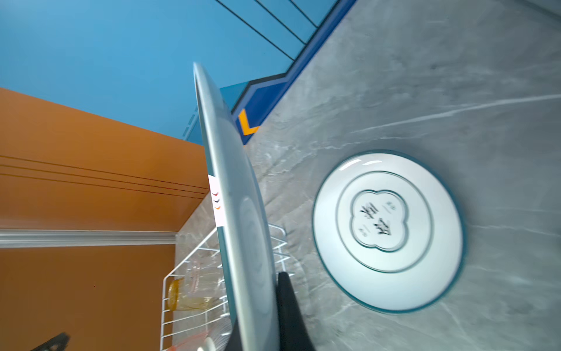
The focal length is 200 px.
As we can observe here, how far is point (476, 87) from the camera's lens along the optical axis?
0.681ft

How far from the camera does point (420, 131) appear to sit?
0.788 feet

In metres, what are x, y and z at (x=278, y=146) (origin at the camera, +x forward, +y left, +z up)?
(0.451, -0.011, 0.049)

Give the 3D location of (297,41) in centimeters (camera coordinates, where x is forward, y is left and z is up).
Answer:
(41.4, -5.0, 25.2)

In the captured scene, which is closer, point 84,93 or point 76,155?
point 84,93

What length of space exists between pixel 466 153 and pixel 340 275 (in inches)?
7.77

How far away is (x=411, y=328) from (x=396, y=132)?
0.213m

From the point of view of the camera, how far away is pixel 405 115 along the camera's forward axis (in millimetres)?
256

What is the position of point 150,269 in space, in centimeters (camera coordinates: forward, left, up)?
(85.6, 53.8, -40.5)

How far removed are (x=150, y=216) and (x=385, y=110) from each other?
885 mm

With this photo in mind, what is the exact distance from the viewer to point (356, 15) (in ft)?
1.139

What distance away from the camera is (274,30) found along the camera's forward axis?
387mm

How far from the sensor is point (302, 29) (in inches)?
15.64

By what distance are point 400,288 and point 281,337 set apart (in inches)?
8.75

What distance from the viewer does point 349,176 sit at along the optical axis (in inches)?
11.36

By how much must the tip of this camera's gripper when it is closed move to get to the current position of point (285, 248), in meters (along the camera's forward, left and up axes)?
(0.282, -0.022, -0.090)

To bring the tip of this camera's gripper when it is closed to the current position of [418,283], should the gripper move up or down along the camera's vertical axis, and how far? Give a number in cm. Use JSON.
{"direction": "down", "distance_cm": 6.3}

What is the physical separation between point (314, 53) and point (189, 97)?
0.982 feet

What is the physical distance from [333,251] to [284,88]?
36.8 centimetres

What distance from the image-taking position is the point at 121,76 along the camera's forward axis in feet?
1.275

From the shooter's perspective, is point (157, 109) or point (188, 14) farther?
point (157, 109)

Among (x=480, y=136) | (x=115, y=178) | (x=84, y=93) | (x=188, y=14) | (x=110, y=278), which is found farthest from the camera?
(x=110, y=278)

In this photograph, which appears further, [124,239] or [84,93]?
[124,239]

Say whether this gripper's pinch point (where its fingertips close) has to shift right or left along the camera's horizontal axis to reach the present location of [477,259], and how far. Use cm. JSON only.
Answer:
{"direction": "right", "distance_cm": 19.3}

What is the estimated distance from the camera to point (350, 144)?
31.1cm

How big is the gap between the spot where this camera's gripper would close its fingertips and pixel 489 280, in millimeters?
217

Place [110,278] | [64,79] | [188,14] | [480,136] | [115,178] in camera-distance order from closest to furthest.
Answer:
[480,136], [188,14], [64,79], [115,178], [110,278]
